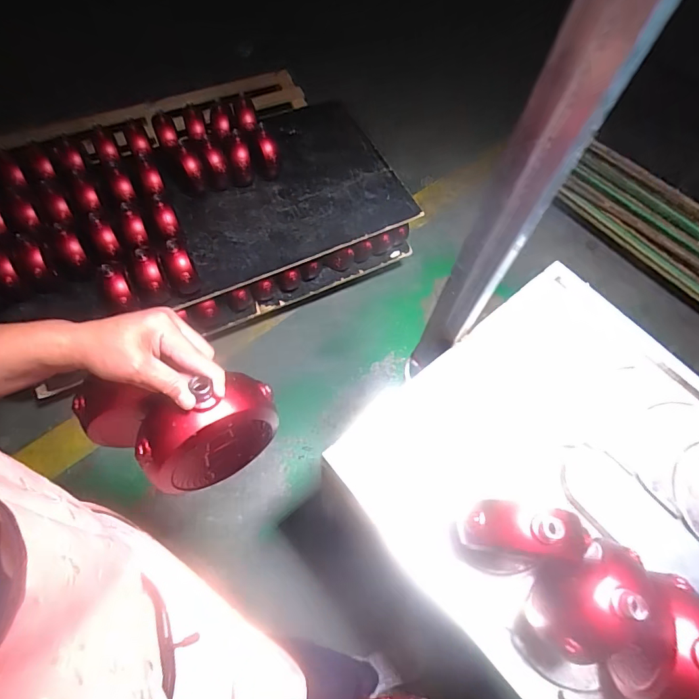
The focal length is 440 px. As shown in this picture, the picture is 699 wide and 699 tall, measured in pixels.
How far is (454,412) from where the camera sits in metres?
0.69

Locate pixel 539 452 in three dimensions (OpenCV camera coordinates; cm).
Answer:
(28.3, 15.3, 66.0)

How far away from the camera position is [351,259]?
1359 mm

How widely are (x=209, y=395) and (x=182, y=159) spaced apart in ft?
3.29

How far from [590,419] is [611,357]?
0.12 meters

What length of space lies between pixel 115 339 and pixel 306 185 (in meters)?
1.05

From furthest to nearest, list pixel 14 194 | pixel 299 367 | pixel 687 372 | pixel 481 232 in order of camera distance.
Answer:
pixel 299 367 > pixel 14 194 > pixel 687 372 > pixel 481 232

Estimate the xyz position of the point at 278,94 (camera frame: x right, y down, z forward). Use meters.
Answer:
(-0.277, -0.986, 1.702)

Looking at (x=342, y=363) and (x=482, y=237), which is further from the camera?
(x=342, y=363)

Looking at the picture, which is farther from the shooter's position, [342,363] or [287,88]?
[287,88]

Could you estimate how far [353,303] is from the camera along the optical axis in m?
1.56

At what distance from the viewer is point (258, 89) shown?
1.70 m

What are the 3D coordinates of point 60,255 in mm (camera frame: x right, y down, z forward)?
(-698, -226, 1054)

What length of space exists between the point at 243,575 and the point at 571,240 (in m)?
1.61

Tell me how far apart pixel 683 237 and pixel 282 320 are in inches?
52.73

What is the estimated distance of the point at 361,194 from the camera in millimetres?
1321

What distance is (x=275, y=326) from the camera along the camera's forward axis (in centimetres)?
146.8

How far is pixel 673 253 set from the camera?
149.6 centimetres

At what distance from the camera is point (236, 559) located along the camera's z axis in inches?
45.58

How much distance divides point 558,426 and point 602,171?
1.20 m

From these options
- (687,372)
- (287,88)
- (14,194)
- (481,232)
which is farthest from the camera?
(287,88)

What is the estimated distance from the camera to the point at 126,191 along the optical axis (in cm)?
113.0

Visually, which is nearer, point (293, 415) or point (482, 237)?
point (482, 237)
